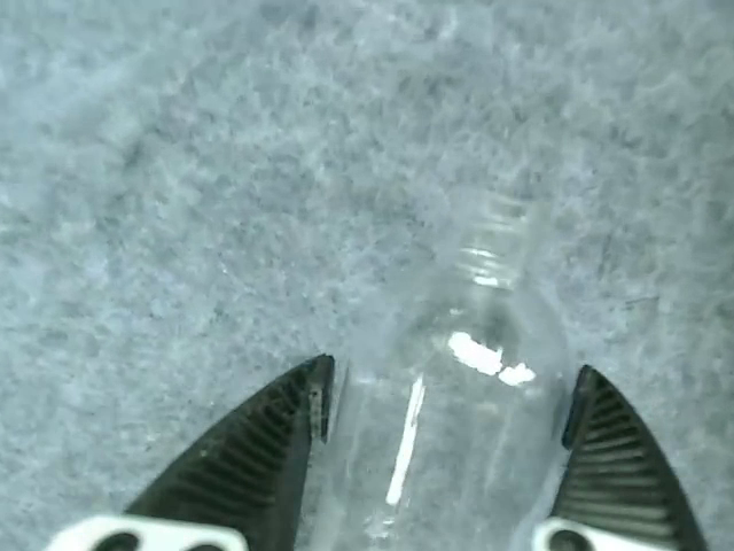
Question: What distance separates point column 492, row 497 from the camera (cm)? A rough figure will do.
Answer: Its depth is about 12 centimeters.

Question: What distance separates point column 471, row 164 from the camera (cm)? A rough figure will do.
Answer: Its depth is about 11 centimeters.

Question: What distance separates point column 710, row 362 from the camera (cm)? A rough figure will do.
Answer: Its depth is about 12 centimeters.

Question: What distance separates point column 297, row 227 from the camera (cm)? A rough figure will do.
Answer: Its depth is about 11 centimeters.

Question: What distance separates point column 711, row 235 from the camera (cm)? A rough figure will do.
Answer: Its depth is about 11 centimeters.

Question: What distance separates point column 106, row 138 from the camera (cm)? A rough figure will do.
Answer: Its depth is about 11 centimeters.

